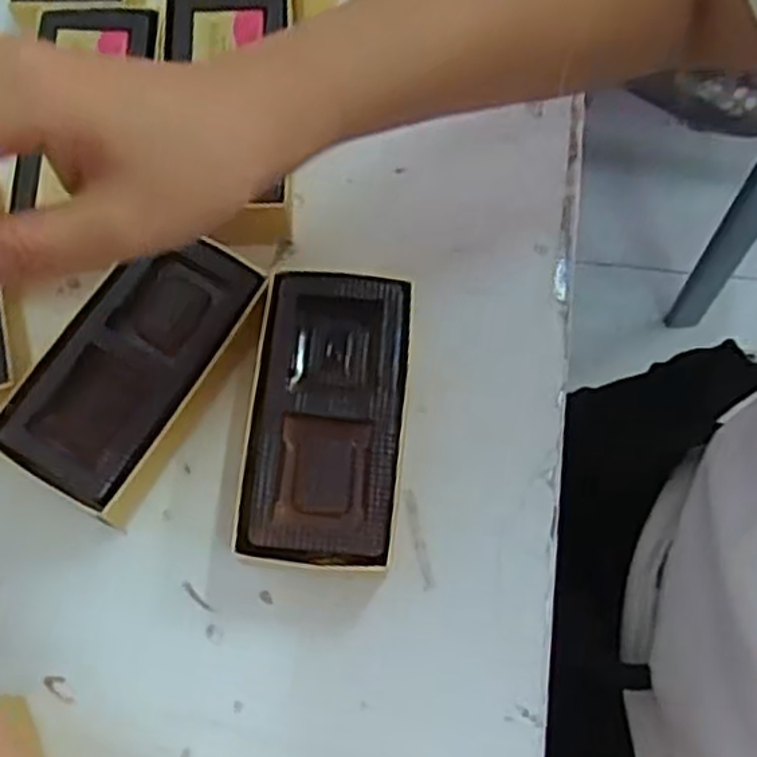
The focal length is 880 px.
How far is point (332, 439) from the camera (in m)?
0.326
